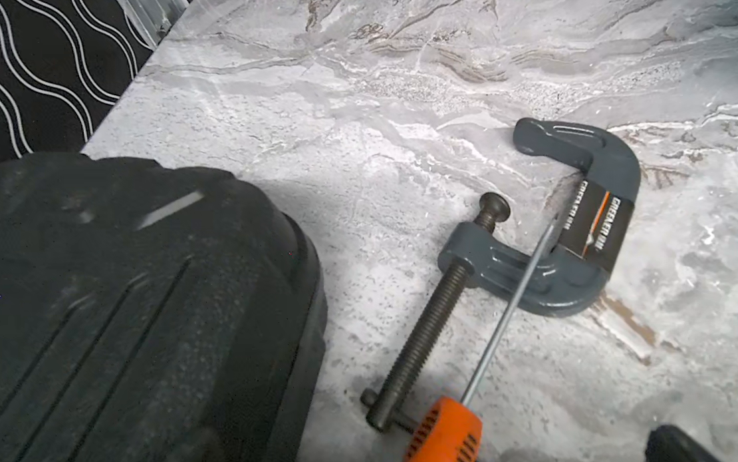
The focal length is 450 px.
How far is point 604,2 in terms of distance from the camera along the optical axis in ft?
0.90

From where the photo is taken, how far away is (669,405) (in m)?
0.14

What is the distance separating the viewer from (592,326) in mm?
157

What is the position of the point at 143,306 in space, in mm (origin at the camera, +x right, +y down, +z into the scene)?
(-59, 18, 132)

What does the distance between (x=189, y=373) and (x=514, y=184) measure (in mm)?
153

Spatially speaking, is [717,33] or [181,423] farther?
[717,33]

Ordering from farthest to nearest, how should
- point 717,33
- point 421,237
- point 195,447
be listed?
point 717,33 → point 421,237 → point 195,447

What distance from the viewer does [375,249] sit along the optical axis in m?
0.21

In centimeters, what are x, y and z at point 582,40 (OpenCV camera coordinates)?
(13.5, -11.3, 25.8)

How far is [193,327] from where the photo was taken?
0.12 metres

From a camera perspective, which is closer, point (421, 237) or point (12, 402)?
point (12, 402)

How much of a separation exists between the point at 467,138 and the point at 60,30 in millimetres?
350

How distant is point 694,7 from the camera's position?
9.76 inches

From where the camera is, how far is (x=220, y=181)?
0.16m

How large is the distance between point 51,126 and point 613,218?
15.96 inches

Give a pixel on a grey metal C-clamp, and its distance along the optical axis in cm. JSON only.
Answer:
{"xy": [613, 163], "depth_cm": 18.5}

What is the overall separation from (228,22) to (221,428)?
0.35m

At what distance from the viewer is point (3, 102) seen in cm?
34.9
